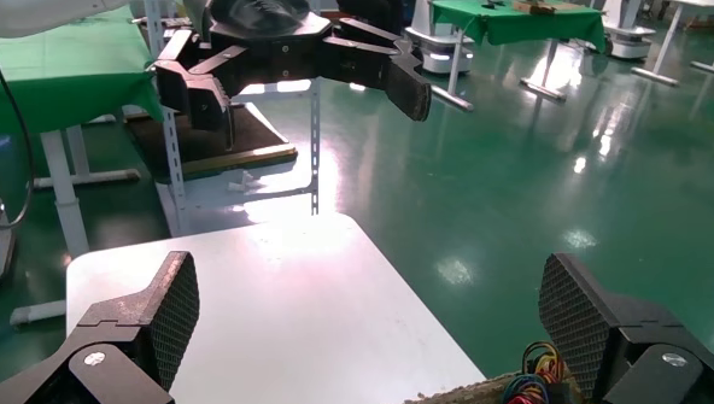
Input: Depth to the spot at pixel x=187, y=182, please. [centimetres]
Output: Around 140.9cm.
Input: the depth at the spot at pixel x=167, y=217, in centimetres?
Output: 153.9cm.
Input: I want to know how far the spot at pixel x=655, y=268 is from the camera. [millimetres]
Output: Roughly 1836mm.
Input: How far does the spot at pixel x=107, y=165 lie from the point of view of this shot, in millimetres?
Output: I'd say 1972mm.
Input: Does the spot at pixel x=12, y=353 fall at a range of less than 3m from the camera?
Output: yes
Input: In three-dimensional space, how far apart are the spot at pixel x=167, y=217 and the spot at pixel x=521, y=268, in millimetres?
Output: Around 1140mm.
